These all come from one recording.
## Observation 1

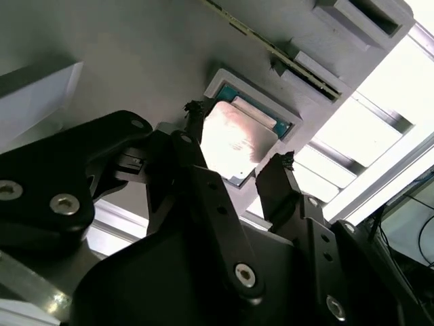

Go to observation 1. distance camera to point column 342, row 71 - 150mm.
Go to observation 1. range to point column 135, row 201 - 209mm.
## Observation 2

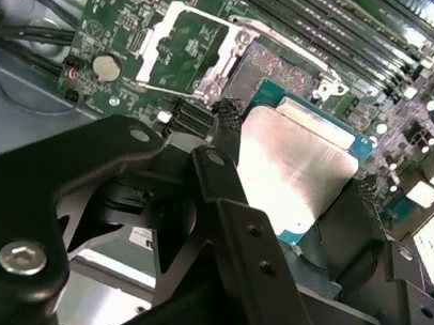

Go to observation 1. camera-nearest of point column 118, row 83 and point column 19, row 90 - Point column 19, row 90.
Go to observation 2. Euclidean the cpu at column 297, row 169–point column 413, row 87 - 202mm.
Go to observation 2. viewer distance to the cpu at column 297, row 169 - 146mm.
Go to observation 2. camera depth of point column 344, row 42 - 306mm.
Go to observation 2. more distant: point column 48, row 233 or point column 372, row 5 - Point column 372, row 5.
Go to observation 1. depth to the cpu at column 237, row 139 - 159mm.
